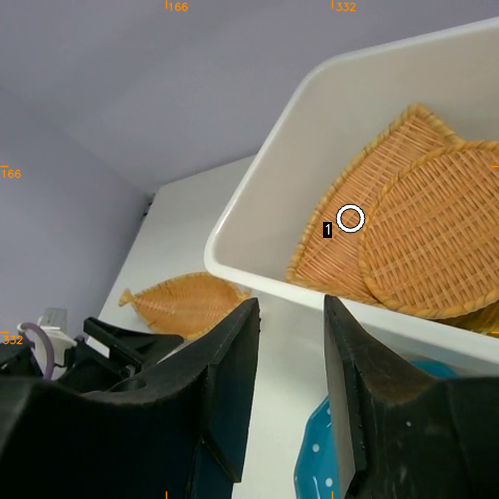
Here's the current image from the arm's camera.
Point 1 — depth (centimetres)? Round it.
43
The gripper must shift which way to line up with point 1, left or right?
right
